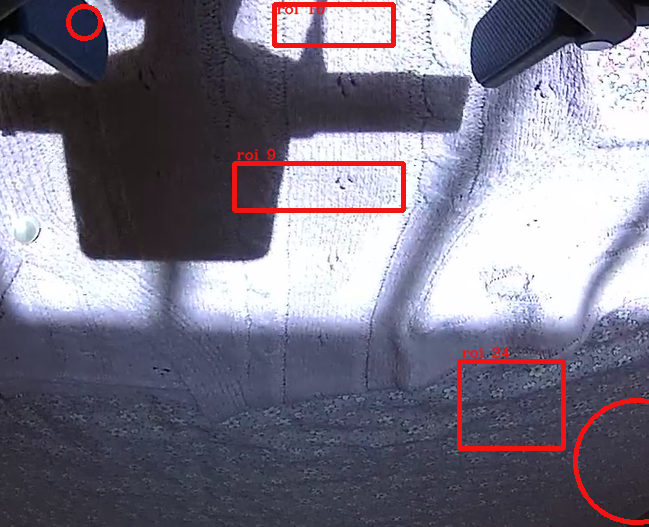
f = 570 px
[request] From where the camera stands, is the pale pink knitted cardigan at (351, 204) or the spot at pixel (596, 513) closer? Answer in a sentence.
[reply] It's the pale pink knitted cardigan at (351, 204).
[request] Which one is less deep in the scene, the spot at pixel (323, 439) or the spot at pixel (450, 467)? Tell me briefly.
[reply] The spot at pixel (323, 439), by the look of it.
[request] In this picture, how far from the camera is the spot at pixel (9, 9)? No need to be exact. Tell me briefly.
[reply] About 3 in from the camera.
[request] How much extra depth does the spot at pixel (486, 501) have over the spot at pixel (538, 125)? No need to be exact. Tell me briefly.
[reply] by 13 in
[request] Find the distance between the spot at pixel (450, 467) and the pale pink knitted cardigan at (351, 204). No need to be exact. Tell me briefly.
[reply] Roughly 13 in in a straight line.
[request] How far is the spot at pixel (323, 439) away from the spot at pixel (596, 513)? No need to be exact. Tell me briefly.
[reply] approx 21 in
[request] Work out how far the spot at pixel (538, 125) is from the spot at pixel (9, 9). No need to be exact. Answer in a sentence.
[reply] That's roughly 8 in.
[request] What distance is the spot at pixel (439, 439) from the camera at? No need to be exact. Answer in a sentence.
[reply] The spot at pixel (439, 439) sits about 17 in away.
